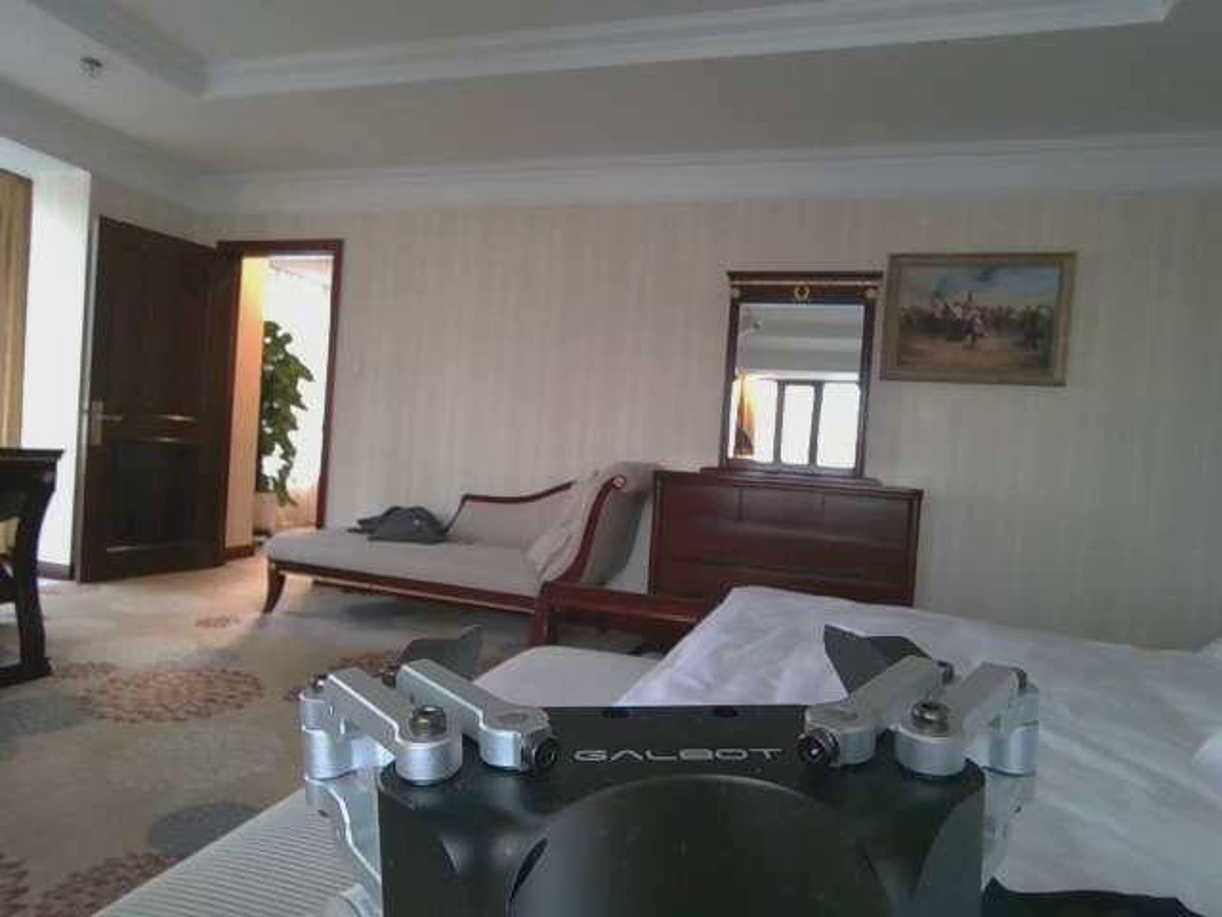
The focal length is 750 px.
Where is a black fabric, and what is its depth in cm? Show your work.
Pixel: (413, 524)
Edge pixels: (375, 525), (440, 525)
Apparent size = 440 − 375 = 65 px
Physical size ≈ 33.2 cm
Distance from the camera = focal length × physical size / apparent size = 750 × 33.2 / 65 = 383.1 cm
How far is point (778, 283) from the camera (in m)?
3.587
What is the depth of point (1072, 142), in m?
3.261
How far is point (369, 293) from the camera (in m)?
4.262
